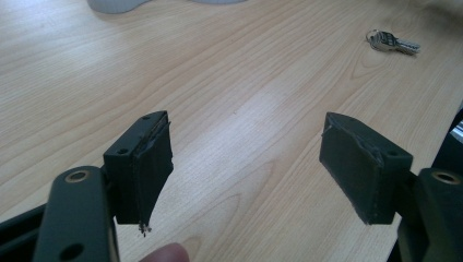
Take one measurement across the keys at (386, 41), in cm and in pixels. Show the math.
Real size ≈ 6.2 cm
Edges: (366, 38), (419, 47)
Size in the image = sqrt((419 - 366)^2 + (47 - 38)^2) = 54 px
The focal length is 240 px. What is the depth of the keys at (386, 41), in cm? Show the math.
Distance from the camera = focal length * real size / size in the image = 240 * 6.2 / 54 = 27.6 cm
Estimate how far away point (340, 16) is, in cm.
31.5
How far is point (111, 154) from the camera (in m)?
0.07
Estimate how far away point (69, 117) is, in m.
0.19
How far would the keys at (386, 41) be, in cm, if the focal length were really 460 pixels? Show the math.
Distance from the camera = focal length * real size / size in the image = 460 * 6.2 / 54 = 52.8 cm
